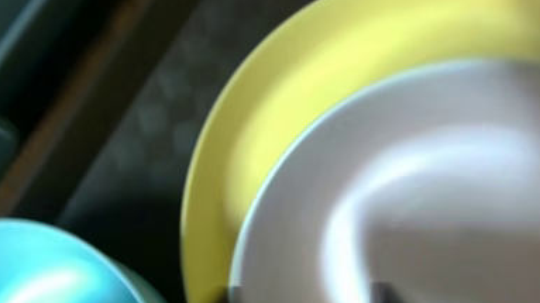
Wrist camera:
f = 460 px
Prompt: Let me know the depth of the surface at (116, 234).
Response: approx. 18.4 cm

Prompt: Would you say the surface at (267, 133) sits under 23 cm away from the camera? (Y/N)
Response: Y

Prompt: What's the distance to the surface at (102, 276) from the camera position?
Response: approx. 17.4 cm

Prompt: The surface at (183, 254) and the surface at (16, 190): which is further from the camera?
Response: the surface at (16, 190)

